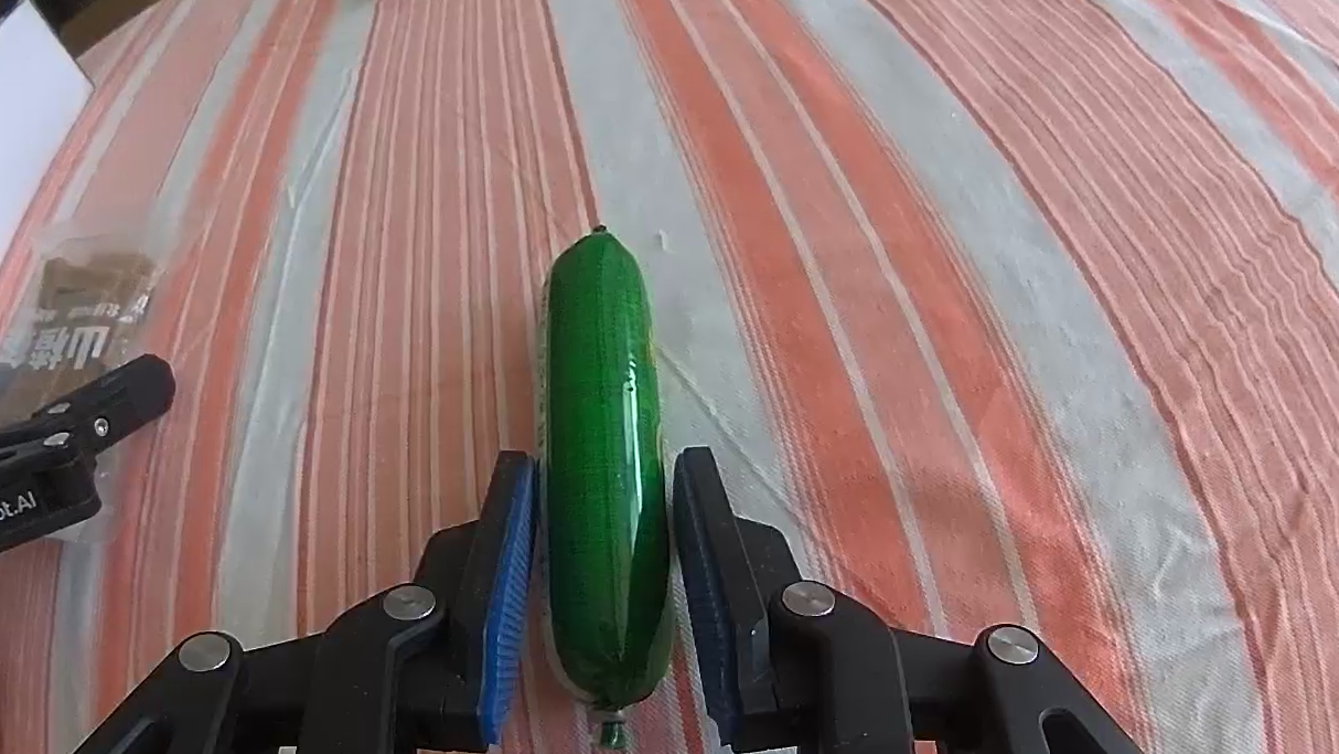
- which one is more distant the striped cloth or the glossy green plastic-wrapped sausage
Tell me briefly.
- The striped cloth is deeper.
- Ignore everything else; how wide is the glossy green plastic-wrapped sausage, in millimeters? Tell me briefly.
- I'd estimate 21mm.
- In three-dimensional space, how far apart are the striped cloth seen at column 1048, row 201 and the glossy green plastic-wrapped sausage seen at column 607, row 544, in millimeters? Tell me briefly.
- Straight line: 133mm.
